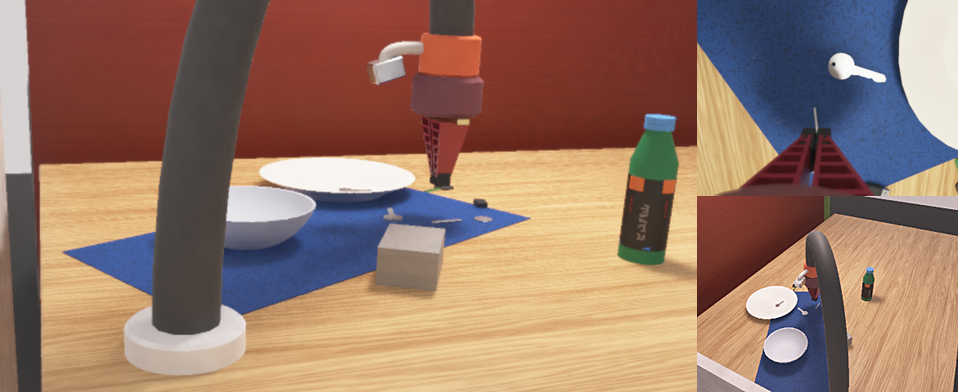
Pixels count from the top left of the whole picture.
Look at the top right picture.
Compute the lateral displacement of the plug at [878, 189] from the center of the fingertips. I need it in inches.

2.5 in right

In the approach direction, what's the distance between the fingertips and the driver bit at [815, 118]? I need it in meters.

0.044 m

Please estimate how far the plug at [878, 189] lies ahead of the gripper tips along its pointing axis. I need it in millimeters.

37 mm

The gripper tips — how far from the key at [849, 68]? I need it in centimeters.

7.0 cm

